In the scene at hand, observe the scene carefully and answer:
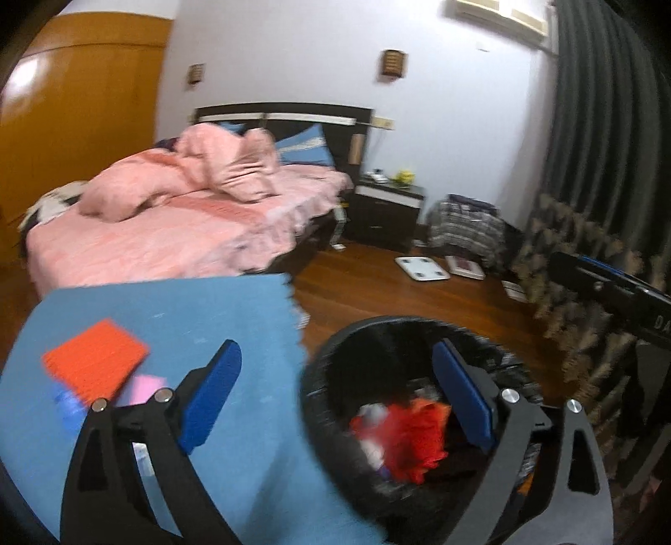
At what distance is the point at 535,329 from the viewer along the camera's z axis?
4.221 feet

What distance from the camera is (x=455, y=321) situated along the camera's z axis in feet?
4.165

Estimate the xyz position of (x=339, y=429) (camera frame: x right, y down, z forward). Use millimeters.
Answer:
(2, 150, 220)

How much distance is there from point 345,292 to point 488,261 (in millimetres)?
1230

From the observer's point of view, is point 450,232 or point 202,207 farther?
point 450,232

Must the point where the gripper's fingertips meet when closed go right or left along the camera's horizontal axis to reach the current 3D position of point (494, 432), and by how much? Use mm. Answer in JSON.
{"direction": "right", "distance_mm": 48}

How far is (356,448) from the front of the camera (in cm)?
19.6

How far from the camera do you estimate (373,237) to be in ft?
6.191

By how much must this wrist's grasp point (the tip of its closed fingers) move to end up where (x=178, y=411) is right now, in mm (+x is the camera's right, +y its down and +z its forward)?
(-51, 9, -68)

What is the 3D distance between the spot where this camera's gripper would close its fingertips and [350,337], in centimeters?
24.0

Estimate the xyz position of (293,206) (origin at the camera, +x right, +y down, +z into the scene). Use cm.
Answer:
(-20.7, -32.9, 118.2)

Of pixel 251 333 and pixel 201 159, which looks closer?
pixel 251 333

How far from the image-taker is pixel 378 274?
158.6 cm

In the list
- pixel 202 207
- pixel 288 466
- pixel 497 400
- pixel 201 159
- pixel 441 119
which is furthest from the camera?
pixel 441 119

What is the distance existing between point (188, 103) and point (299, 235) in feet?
8.287

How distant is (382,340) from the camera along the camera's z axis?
40.1 centimetres

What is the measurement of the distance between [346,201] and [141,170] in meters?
1.377

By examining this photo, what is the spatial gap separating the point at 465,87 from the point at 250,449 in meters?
2.385

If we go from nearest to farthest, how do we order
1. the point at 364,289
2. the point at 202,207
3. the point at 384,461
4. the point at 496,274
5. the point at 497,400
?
the point at 497,400
the point at 384,461
the point at 202,207
the point at 364,289
the point at 496,274

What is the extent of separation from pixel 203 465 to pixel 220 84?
9.954 ft

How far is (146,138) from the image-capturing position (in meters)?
2.315

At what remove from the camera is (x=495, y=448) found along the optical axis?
0.047 m

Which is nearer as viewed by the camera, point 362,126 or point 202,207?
point 202,207

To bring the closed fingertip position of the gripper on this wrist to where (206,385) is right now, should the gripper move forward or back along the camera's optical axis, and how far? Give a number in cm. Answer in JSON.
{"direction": "back", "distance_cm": 5.3}

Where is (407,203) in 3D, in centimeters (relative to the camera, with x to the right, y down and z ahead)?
(48.8, -49.7, 170.1)

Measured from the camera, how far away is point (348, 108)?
179.7 cm

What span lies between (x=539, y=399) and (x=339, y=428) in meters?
0.283
